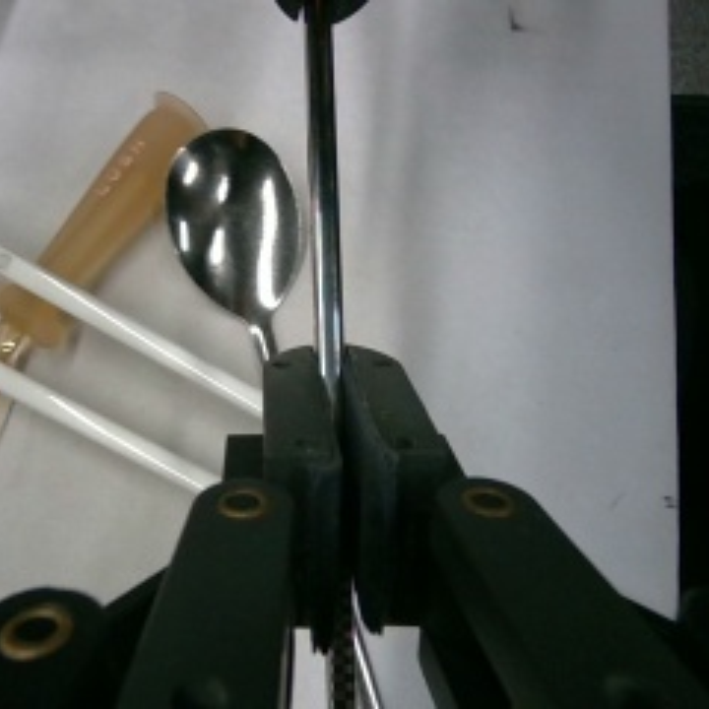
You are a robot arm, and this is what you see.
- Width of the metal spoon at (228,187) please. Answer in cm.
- About 3.2cm
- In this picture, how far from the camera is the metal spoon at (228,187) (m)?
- About 0.168m
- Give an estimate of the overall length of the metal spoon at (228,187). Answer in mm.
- About 51mm
